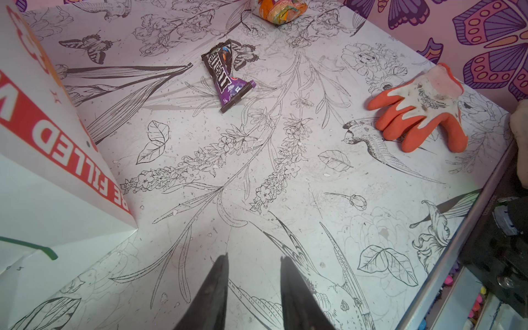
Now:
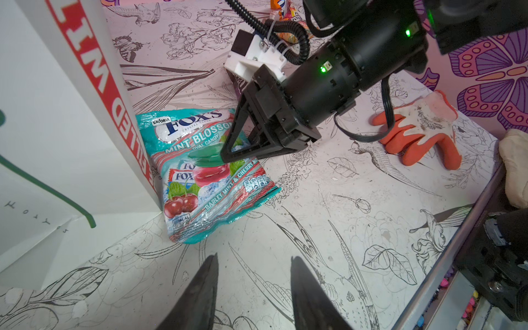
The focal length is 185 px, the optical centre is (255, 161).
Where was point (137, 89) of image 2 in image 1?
[107, 94]
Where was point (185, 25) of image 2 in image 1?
[159, 15]
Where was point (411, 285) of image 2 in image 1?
[412, 286]
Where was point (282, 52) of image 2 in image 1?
moved
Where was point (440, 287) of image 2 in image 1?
[444, 285]
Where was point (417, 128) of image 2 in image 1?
[417, 109]
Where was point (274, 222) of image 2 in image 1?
[260, 229]
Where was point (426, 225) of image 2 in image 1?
[429, 218]
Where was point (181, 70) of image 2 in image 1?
[155, 67]
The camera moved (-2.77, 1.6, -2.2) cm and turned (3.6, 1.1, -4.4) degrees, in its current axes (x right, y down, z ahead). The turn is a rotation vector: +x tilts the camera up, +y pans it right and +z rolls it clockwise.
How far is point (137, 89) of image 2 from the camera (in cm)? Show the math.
Same point in image 1: (107, 94)
Lens distortion: small
With the camera's turn undone = (107, 94) rotated by (-3.6, -1.1, 4.4) degrees = (110, 95)
Disparity in x = 110 - 137 = -27 px
Pixels from centre = 110 - 255 = -145 px
Depth = (focal length * move right - pixels from centre * move ahead) / disparity = (185 * (-2.77) - (-145) * (-2.2)) / (-27) = (-512.45 - 319) / (-27) = -831.45 / (-27) = 30.8 cm
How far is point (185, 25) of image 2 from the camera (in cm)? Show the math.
Same point in image 1: (159, 15)
Lens distortion: small, but non-square pixels can throw off triangulation
Depth by eye ≈ 42.7 cm
